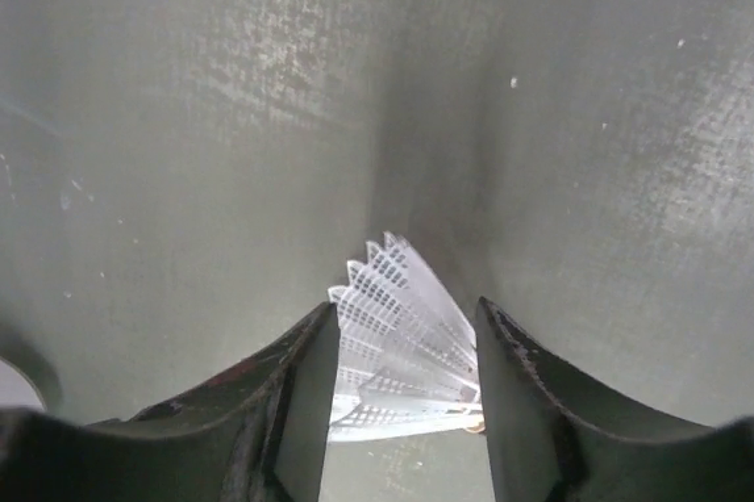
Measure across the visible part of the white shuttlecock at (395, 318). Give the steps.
True span ≈ 7.1 cm
Edge pixels: (387, 233), (406, 435)
Span in pixels = √((406 - 387)² + (435 - 233)²) = 203 px
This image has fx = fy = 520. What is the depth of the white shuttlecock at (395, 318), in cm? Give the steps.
Depth = focal length × true span / span in pixels = 520 × 7.1 / 203 = 18.2 cm
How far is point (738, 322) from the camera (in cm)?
16.2
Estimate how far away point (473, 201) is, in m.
0.163
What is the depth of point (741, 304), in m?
0.160
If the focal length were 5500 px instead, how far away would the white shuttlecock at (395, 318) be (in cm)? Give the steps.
Depth = focal length × true span / span in pixels = 5500 × 7.1 / 203 = 192.4 cm
